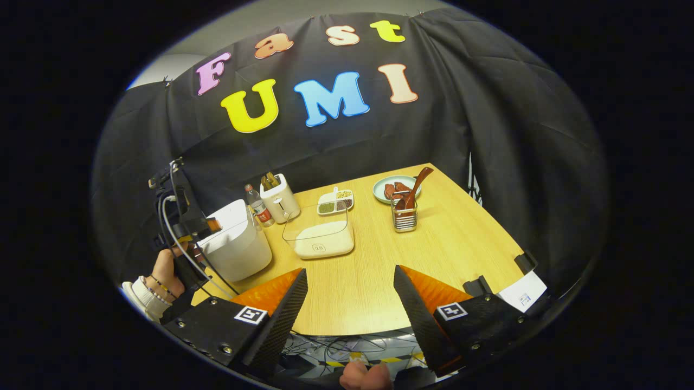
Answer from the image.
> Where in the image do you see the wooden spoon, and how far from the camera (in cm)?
415,187, 48.6 centimeters
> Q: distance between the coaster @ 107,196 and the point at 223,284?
I can't see the coaster here.
